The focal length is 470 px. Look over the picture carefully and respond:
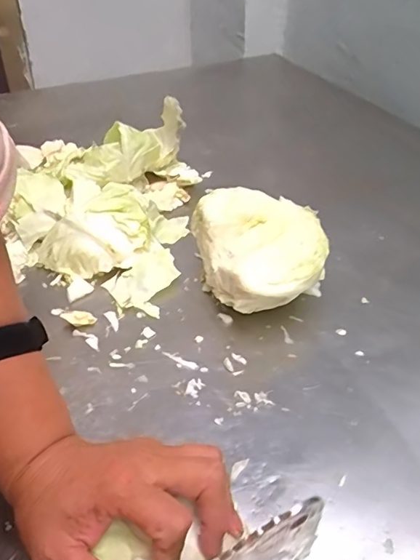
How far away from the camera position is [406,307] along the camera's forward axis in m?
0.519

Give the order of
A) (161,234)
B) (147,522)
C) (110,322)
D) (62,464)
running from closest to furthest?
(147,522)
(62,464)
(110,322)
(161,234)

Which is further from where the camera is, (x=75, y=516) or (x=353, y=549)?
(x=353, y=549)

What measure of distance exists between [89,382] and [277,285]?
0.202 m

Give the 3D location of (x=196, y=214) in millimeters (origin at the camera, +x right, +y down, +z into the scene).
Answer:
(-15, -72, 518)

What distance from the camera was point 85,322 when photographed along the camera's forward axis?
0.490 meters

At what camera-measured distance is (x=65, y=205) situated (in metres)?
0.619

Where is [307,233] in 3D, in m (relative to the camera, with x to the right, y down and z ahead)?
(0.106, -0.050, 0.512)

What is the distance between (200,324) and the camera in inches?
19.98

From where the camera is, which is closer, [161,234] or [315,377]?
[315,377]

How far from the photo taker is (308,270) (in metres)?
0.476

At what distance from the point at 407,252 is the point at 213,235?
392 millimetres

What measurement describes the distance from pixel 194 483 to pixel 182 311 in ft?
0.863

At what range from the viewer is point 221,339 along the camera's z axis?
0.489 metres

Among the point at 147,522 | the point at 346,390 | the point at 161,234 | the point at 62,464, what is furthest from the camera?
the point at 161,234

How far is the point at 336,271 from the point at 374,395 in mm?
193

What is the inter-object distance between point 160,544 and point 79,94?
39.23 inches

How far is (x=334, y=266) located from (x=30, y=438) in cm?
42.6

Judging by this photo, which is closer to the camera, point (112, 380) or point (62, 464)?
point (62, 464)

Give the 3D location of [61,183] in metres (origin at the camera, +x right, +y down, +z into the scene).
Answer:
(-0.200, -0.130, 0.634)

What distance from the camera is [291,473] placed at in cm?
37.3

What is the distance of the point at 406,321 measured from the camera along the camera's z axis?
503 millimetres

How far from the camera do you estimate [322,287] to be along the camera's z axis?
55.9 centimetres
